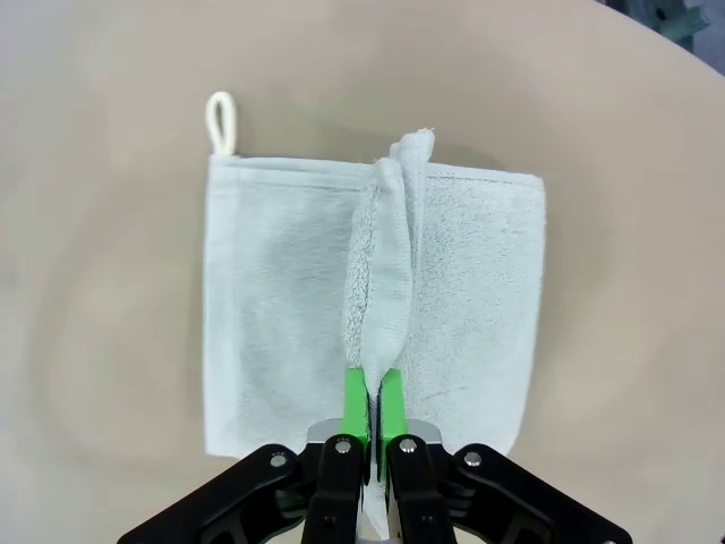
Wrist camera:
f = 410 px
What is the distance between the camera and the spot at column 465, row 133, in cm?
~22.5 centimetres.
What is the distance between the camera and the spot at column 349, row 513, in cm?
~7.9 centimetres.
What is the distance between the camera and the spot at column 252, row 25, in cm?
~20.2 centimetres.
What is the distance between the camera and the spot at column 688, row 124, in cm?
~23.8 centimetres.
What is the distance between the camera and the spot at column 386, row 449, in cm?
~10.2 centimetres.
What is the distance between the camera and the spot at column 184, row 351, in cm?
~23.0 centimetres.
